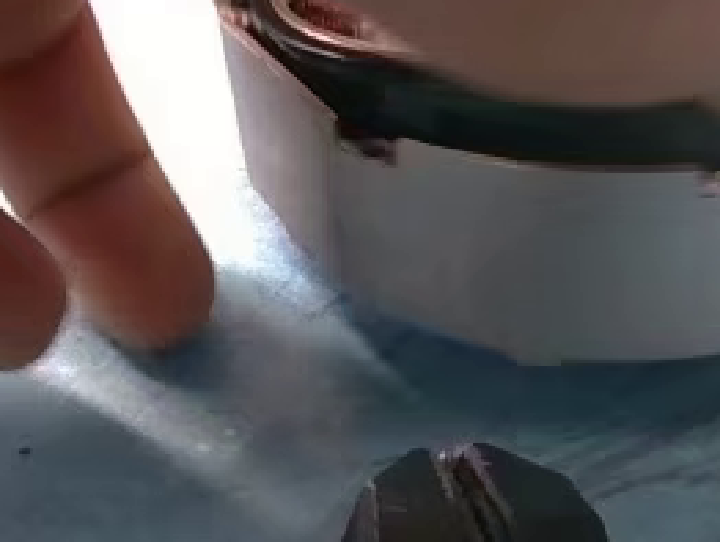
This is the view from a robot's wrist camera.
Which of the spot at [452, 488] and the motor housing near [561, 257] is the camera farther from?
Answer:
the motor housing near [561, 257]
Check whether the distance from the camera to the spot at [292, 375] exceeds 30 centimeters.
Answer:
no
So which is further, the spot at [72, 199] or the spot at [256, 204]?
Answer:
the spot at [256, 204]
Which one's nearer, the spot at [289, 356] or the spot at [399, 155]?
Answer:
the spot at [399, 155]
